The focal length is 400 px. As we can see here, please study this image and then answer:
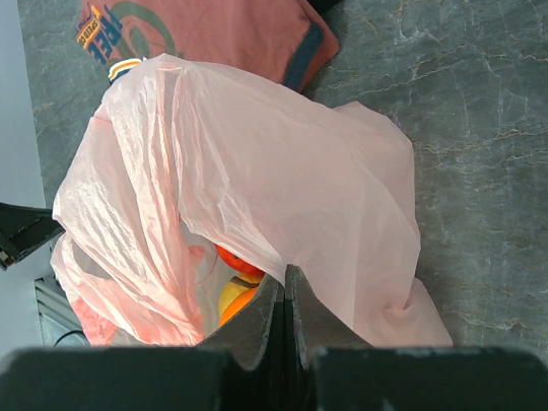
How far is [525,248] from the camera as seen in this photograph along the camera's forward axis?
0.291 metres

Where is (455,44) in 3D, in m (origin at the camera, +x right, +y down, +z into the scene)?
(0.136, -0.121, 0.294)

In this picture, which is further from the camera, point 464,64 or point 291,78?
point 291,78

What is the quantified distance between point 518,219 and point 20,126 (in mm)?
802

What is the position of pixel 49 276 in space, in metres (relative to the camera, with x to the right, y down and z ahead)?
(-0.457, 0.145, 0.818)

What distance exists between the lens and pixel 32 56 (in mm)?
647

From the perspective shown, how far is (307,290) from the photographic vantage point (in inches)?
4.57

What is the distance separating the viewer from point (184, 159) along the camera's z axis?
15.1 centimetres

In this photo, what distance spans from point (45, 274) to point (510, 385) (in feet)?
3.107

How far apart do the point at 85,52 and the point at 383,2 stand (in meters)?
0.428

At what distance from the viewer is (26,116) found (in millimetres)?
724

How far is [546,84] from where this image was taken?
265 millimetres

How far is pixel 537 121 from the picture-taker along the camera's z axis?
27.2 centimetres

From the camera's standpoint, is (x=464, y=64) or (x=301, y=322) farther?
(x=464, y=64)

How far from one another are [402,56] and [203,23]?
0.568 feet

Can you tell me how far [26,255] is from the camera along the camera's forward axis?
0.473 metres

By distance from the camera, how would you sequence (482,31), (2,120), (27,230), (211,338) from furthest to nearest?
(2,120), (27,230), (482,31), (211,338)

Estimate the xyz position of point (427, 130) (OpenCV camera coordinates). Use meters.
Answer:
(0.124, -0.061, 0.317)

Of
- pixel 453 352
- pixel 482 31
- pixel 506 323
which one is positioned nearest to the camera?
pixel 453 352

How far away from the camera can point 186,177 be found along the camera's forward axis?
152 millimetres

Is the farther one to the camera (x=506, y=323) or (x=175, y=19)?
(x=175, y=19)

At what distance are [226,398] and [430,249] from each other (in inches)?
12.92

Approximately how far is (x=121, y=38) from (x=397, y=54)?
27.8 cm
